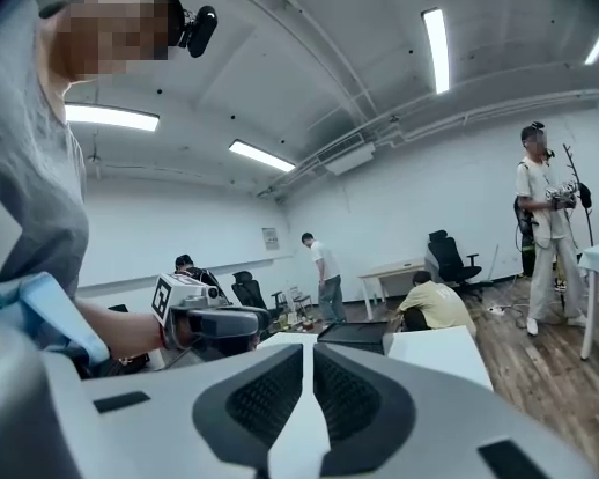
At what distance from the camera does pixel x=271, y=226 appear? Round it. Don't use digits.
four hundred twelve centimetres

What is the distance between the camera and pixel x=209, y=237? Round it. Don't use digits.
two hundred eighty-six centimetres

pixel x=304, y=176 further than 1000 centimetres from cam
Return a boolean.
false

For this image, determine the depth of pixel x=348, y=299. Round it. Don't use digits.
three hundred fifty centimetres

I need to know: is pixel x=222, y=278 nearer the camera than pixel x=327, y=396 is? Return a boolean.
false

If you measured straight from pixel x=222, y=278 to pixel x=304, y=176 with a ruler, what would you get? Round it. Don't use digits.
two hundred eighty-seven centimetres

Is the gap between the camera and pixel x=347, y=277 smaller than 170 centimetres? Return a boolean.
false

